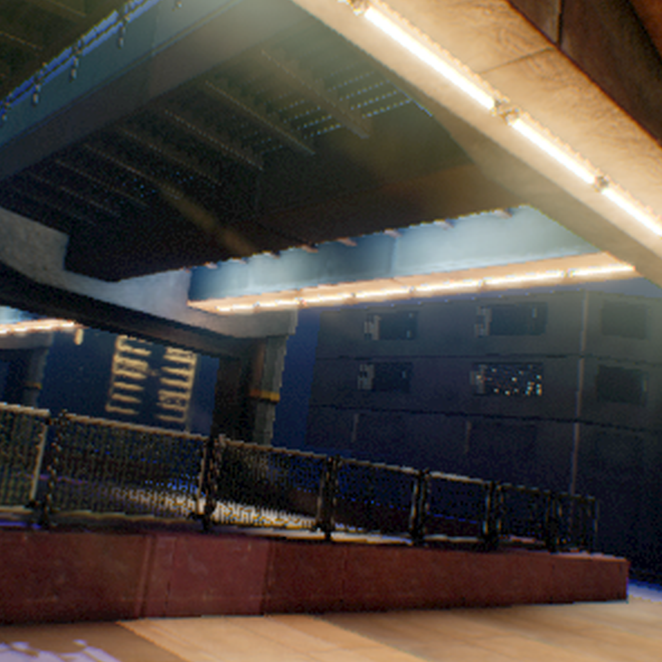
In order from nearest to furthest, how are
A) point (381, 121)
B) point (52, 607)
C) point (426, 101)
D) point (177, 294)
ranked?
point (52, 607) < point (426, 101) < point (381, 121) < point (177, 294)

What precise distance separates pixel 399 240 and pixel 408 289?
1.58 metres

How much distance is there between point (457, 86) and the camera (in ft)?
25.9

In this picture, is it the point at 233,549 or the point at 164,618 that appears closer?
the point at 164,618

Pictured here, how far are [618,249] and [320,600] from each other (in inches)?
344

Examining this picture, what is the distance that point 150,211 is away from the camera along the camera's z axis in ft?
69.2

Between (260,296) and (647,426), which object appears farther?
(647,426)

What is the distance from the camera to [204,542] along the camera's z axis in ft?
28.6

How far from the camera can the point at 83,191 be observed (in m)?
21.5

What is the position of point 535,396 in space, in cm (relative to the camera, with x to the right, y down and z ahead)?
(929, 312, 3478)

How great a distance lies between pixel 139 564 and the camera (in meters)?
8.03

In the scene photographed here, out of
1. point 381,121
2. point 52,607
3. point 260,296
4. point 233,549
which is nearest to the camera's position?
point 52,607

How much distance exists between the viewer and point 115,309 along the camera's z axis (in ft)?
89.4

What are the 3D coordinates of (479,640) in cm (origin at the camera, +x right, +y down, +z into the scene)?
(195, 422, 999)

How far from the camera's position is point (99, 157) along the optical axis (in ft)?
60.1

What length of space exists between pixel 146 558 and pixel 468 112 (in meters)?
6.32

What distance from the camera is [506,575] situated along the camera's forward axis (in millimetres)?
13590

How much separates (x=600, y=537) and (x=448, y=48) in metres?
29.9

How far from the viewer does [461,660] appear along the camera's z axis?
867 cm

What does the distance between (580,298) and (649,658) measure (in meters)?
25.3

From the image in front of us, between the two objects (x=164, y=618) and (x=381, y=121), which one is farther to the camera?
(x=381, y=121)

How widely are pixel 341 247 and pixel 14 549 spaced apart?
56.2 ft

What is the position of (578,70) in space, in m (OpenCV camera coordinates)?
(2.37, -2.56, 7.43)
